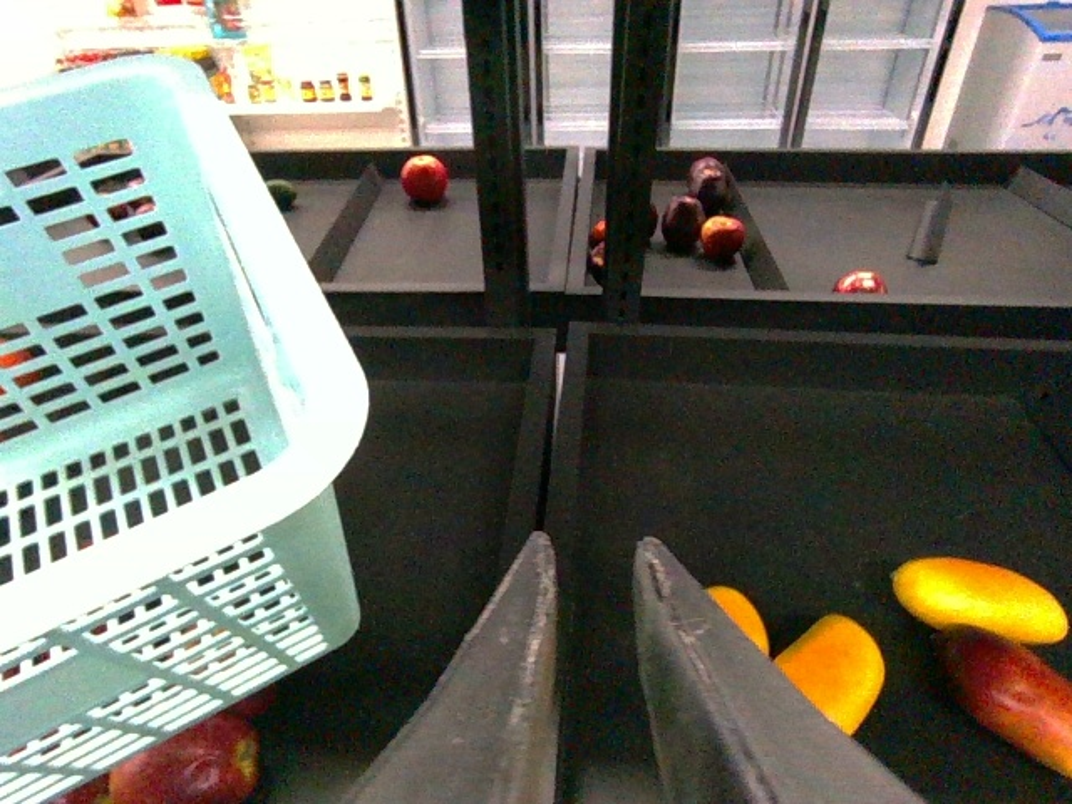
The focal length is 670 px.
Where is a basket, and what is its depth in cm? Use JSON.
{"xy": [168, 434], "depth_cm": 42.8}
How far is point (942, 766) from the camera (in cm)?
46.1
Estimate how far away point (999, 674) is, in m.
0.474
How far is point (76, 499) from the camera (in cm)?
40.1
